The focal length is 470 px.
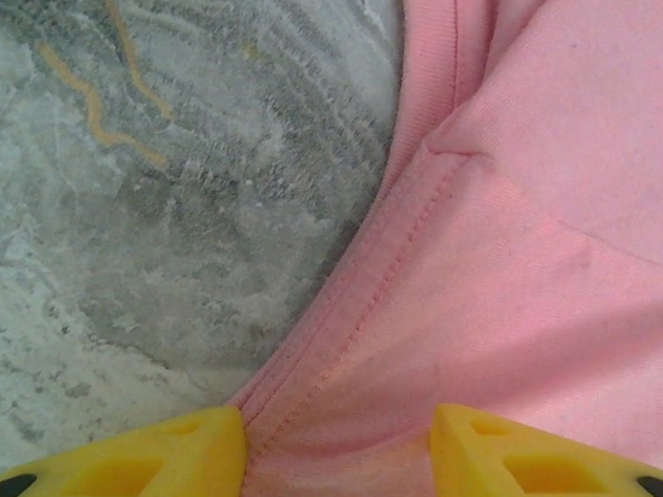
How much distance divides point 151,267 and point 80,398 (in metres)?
0.027

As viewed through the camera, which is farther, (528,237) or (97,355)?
(528,237)

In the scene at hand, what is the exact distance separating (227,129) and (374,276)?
0.042 meters

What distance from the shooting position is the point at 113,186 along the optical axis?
8.6 cm

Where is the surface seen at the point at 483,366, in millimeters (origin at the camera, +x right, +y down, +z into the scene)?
(36, 28, 113)

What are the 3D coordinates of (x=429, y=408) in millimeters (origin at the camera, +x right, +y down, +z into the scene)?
(23, 37, 108)

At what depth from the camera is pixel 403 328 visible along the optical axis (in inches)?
4.05

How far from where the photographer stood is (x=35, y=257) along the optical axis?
8.2 centimetres

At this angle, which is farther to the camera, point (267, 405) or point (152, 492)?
point (267, 405)

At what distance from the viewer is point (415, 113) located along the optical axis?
4.12 inches

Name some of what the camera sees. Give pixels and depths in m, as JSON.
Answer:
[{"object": "stitched hem", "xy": [357, 325], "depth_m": 0.098}]

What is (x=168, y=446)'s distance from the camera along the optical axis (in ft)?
0.235

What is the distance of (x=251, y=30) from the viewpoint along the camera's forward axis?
0.093 m

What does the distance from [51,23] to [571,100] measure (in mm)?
109

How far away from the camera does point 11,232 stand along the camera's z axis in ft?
0.265

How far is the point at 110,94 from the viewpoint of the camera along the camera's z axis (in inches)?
3.35

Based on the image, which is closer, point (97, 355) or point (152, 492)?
point (152, 492)
